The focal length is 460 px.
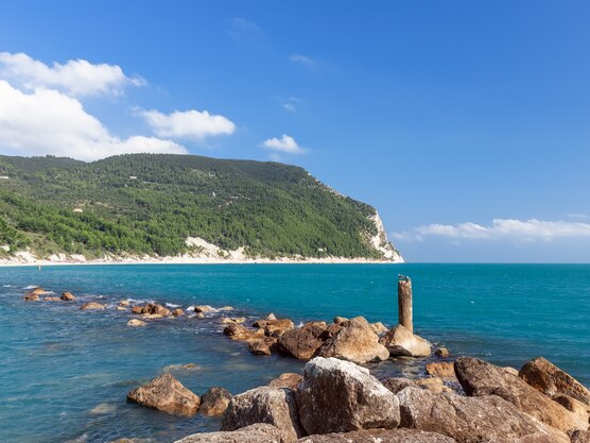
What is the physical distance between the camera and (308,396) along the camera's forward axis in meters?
9.98

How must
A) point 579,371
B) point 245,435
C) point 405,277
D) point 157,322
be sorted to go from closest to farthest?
point 245,435, point 579,371, point 405,277, point 157,322

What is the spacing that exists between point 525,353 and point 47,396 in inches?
1043

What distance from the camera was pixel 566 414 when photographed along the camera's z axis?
13.3 m

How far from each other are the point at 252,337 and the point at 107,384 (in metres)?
12.1

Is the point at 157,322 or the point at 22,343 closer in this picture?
the point at 22,343

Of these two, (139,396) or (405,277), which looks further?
(405,277)

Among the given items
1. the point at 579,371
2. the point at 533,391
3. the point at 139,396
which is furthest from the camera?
the point at 579,371

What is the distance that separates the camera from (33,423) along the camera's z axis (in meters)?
15.0

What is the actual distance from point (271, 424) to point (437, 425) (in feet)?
11.2

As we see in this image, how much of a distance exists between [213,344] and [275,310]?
66.3 feet

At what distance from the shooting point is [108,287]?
7271 cm

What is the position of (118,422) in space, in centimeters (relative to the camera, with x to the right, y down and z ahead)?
(-582, 662, 1509)

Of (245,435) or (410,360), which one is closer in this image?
(245,435)

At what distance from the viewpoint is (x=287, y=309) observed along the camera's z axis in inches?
1946

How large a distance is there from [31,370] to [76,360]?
240 cm

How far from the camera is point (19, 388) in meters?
18.7

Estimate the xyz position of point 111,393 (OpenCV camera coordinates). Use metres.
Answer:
(-7.27, 6.84, 18.19)

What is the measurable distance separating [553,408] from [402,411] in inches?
267

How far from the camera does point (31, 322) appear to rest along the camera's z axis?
117ft

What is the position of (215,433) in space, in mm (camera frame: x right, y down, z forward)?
(-1384, 3724, 8006)

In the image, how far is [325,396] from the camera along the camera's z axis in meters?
9.67

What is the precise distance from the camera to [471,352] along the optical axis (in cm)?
2819
